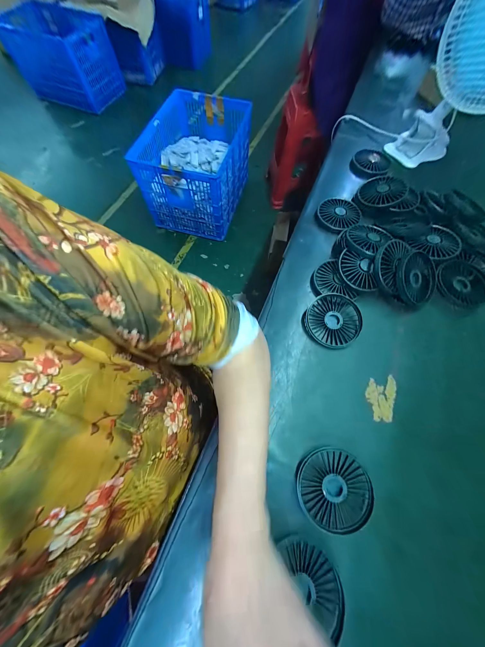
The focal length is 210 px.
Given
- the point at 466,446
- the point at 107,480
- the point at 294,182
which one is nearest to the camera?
the point at 107,480

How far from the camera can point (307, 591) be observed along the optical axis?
0.217 metres

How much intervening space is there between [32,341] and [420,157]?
2.583 ft

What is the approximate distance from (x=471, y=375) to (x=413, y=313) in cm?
11.7

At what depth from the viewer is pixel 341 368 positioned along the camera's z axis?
326 millimetres

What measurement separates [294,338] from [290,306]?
5.7 centimetres

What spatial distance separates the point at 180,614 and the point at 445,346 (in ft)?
1.602

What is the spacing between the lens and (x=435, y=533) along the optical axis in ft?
0.784

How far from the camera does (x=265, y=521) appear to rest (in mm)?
194

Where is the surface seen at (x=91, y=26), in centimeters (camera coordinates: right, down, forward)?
(-78.9, -155.5, 110.9)

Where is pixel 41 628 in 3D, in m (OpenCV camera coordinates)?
(-0.136, 0.207, 0.144)

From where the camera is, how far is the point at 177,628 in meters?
0.225

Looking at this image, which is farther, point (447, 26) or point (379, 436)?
point (447, 26)

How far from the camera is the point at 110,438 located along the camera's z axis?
15.1 centimetres

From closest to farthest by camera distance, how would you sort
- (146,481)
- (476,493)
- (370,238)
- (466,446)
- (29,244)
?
(29,244) < (146,481) < (476,493) < (466,446) < (370,238)

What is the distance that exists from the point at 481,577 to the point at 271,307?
37.8 centimetres

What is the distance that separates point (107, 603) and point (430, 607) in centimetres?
32.6

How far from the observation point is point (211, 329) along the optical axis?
0.719ft

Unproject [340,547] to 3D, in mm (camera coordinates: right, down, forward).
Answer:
(110, 249, 236)

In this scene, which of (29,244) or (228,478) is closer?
(29,244)

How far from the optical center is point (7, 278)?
109 mm

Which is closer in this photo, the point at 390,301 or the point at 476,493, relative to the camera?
the point at 476,493

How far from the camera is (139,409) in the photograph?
18.0 centimetres
